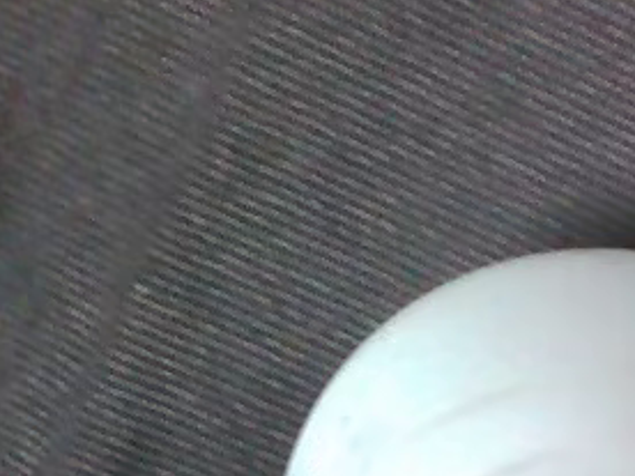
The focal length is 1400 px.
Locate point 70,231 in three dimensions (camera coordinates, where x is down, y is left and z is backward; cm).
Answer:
(-0.1, 3.9, -22.0)

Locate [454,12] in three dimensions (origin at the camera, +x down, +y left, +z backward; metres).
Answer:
(-0.034, -0.021, -0.216)

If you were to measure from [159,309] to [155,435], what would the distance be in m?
0.021

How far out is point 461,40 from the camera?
0.217 meters

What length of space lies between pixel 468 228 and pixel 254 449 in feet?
0.161

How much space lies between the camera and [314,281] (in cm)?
22.1

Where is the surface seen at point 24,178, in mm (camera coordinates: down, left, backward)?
(-9, 46, -219)

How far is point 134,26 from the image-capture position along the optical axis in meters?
0.217

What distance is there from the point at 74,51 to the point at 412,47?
0.052m

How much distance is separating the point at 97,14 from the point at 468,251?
0.224 ft

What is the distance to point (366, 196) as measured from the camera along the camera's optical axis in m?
0.220

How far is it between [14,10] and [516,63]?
0.254ft

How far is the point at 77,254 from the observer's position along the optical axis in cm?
22.0

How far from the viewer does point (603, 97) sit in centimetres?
21.8

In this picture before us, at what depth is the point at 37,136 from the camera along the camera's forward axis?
218mm

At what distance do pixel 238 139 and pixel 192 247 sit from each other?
1.8 centimetres

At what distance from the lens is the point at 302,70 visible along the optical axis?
0.217 meters

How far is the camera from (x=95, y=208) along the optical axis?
0.219 m
